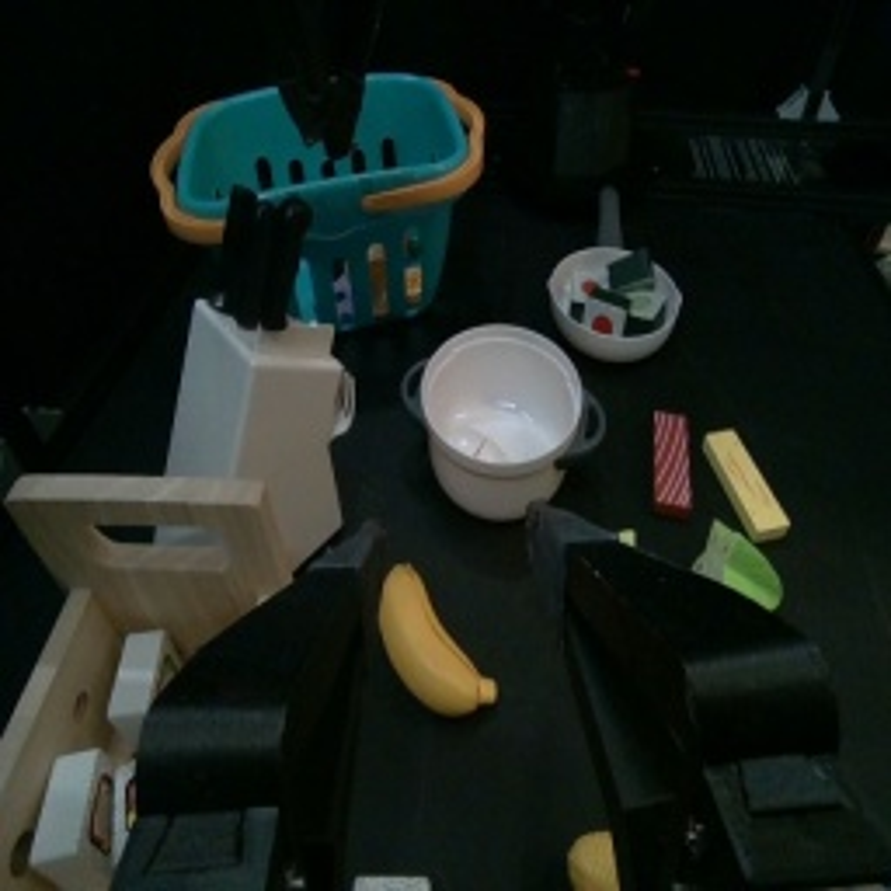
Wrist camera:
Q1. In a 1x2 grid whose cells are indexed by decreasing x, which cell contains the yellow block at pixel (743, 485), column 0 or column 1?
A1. column 0

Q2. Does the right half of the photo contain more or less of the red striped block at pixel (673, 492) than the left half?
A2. more

